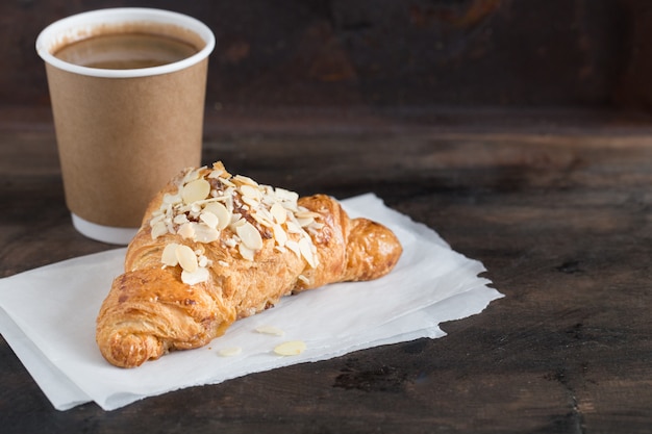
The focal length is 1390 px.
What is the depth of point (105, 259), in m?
0.64
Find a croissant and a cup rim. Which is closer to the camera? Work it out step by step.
Croissant: at (229, 260), depth ≈ 57.9 cm
Cup rim: at (119, 18), depth ≈ 66.9 cm
Comparison: 57.9 < 66.9
Answer: croissant
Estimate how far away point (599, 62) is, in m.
0.85
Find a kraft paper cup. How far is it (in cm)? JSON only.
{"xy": [124, 119], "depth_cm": 63.5}
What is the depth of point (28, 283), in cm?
60.9
